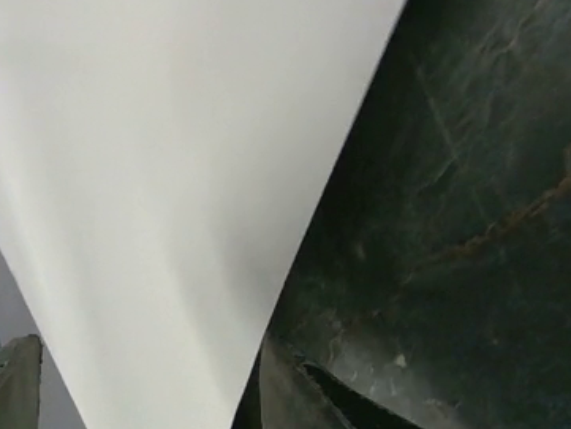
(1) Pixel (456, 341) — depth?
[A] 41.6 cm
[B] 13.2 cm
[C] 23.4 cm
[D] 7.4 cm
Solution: [B] 13.2 cm
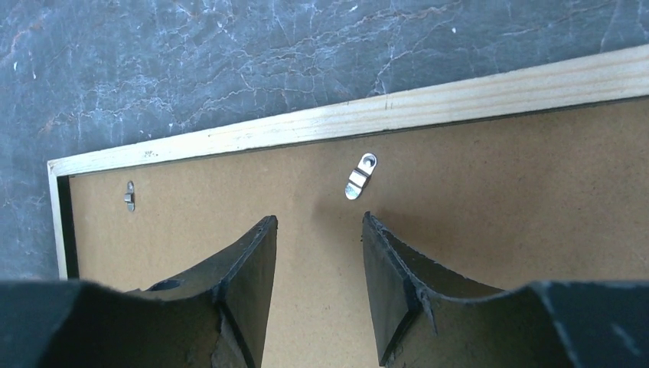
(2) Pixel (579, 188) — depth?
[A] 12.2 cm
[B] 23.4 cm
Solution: [A] 12.2 cm
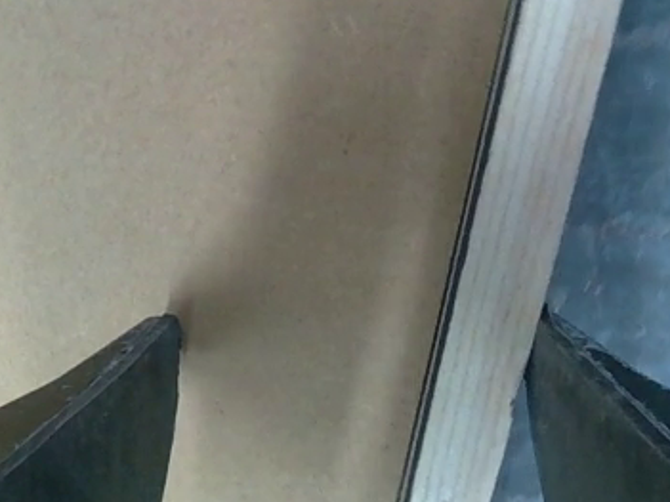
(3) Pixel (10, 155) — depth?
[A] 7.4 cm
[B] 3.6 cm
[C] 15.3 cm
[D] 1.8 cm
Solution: [C] 15.3 cm
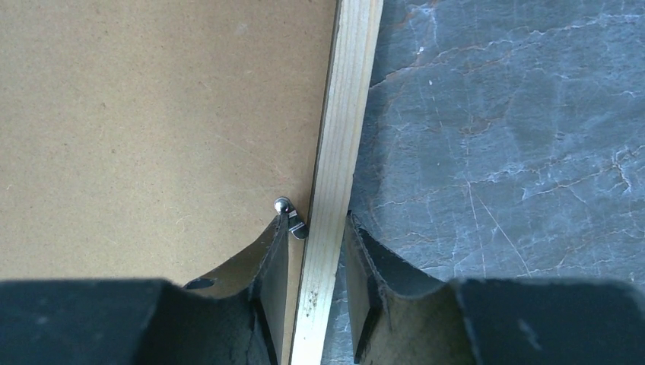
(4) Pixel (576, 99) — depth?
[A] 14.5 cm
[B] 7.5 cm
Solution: [A] 14.5 cm
